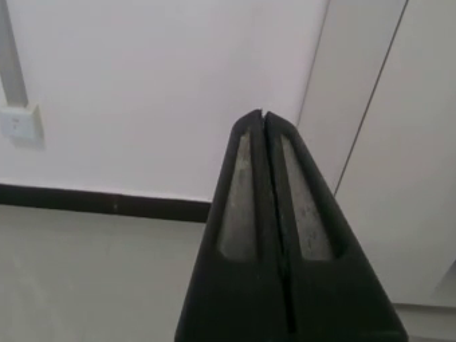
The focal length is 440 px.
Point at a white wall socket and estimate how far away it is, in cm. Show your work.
Location: (19, 118)
Opposite edges: (0, 122), (39, 122)
Span in pixels = 39 - 0 = 39 px
Actual span ≈ 6.8 cm
Depth = focal length · actual span / span in pixels = 440 · 6.8 / 39 = 76.7 cm
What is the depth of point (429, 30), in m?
0.40
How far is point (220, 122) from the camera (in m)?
0.78
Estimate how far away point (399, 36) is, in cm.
40.7
